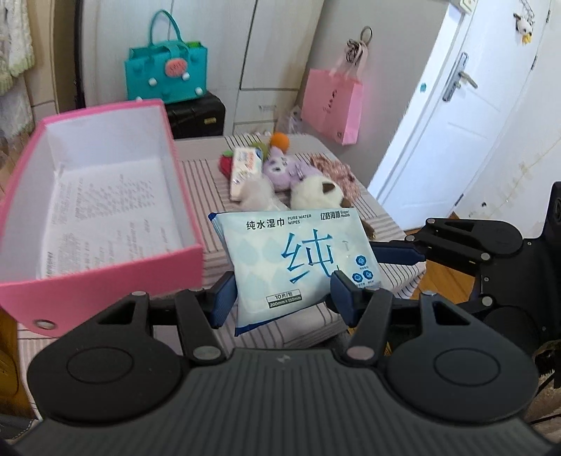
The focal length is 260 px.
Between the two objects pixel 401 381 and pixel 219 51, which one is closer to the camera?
pixel 401 381

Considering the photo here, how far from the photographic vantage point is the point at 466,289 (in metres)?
1.20

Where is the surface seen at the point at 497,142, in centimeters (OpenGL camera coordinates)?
(130.4, 44.8, -113.8)

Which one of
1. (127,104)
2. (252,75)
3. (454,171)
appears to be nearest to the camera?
(127,104)

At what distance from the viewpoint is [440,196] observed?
4.329 feet

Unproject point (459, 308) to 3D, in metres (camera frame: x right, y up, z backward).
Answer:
(0.065, -0.034, -0.076)

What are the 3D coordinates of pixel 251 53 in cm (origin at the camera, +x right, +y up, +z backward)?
(-13.5, 72.9, -100.1)

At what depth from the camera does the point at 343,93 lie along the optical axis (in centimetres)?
92.9

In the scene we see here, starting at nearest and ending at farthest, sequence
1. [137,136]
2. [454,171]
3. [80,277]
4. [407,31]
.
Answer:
1. [80,277]
2. [137,136]
3. [407,31]
4. [454,171]

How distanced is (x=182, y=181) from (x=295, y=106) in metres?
1.25

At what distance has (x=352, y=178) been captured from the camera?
1.461ft

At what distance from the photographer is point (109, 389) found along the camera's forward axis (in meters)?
0.04

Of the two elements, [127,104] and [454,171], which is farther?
[454,171]

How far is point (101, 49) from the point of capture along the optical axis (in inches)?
25.30

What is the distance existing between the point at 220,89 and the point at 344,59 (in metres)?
0.56

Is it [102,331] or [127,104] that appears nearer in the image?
[102,331]

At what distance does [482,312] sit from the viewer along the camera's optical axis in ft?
0.36

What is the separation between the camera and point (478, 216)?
1.40m

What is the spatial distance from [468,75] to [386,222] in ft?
2.52

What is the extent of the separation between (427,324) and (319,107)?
1121 mm

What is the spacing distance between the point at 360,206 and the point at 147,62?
2.560ft

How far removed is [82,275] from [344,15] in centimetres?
127.8

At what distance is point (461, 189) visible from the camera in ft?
4.50
